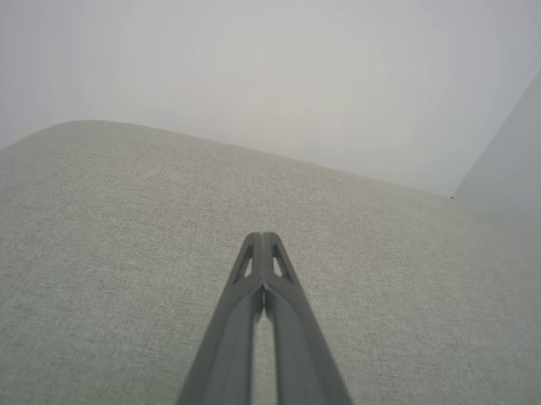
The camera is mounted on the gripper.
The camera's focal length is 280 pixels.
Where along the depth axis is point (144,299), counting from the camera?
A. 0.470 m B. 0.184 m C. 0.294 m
B
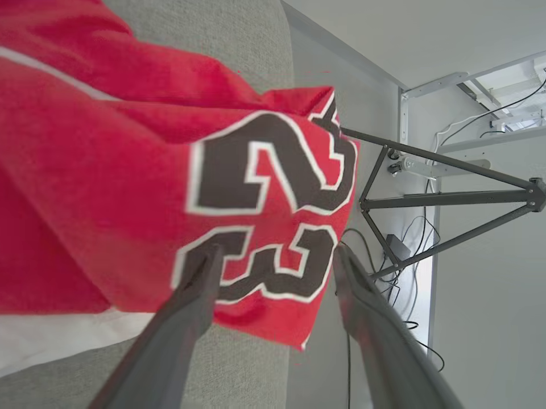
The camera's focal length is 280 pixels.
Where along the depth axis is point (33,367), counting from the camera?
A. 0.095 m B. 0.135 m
B
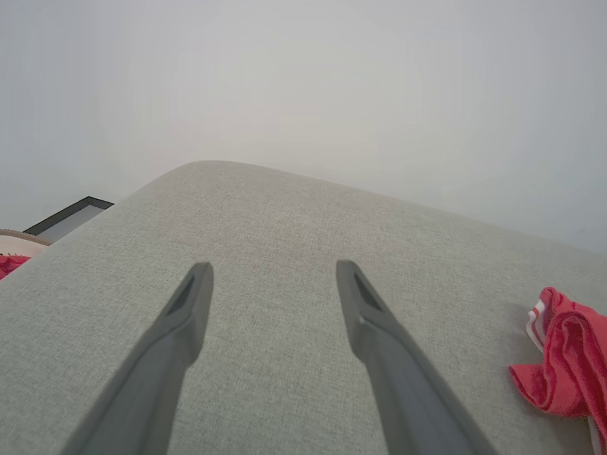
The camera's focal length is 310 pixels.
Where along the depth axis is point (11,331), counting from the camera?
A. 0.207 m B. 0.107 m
A
